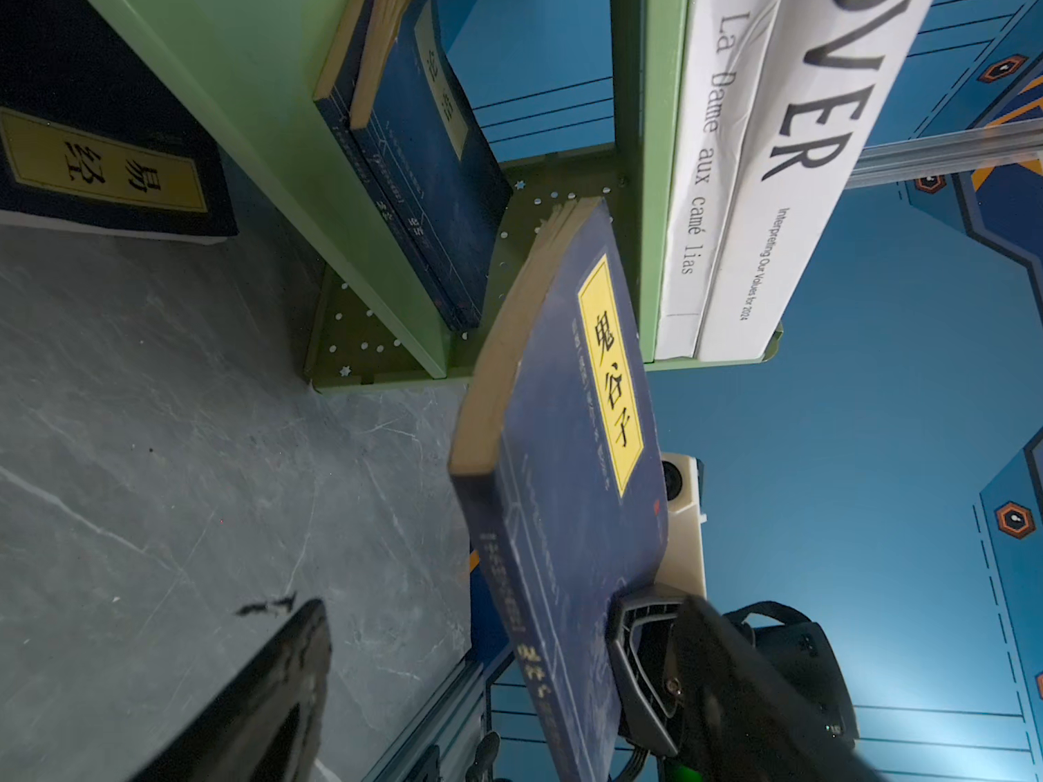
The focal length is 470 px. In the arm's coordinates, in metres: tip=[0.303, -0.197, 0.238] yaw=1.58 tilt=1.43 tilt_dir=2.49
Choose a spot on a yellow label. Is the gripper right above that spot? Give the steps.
Yellow label: at (60, 157)
Where the gripper would land: left of the picture
Error right in the picture: about 0.006 m
Error up in the picture: about 0.176 m
Picture right, in the arm's axes = (cos(yaw), sin(yaw)) = (cos(1.58), sin(1.58)) = (-0.009, 1.000)
Picture up, in the arm's axes = (-sin(yaw), cos(yaw)) = (-1.000, -0.009)
Move = error right * picture right + error up * picture up = 0.006 * (-0.009, 1.000) + 0.176 * (-1.000, -0.009) = (-0.176, 0.004) m
Target = tip + move = (0.303, -0.197) + (-0.176, 0.004) = (0.127, -0.193) m
Distance to move = sqrt((-0.176)^2 + 0.004^2) = 0.176 m
Lined up (within 0.02 m)? 0.176 >= 0.02, so no
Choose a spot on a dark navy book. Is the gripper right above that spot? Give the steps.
Dark navy book: at (419, 137)
Where the gripper would land: left of the picture
Error right in the picture: about 0.079 m
Error up in the picture: about 0.232 m
Picture right, in the arm's axes = (cos(yaw), sin(yaw)) = (cos(1.58), sin(1.58)) = (-0.009, 1.000)
Picture up, in the arm's axes = (-sin(yaw), cos(yaw)) = (-1.000, -0.009)
Move = error right * picture right + error up * picture up = 0.079 * (-0.009, 1.000) + 0.232 * (-1.000, -0.009) = (-0.233, 0.077) m
Target = tip + move = (0.303, -0.197) + (-0.233, 0.077) = (0.070, -0.120) m
Distance to move = sqrt((-0.233)^2 + 0.077^2) = 0.245 m
Lined up (within 0.02 m)? 0.245 >= 0.02, so no
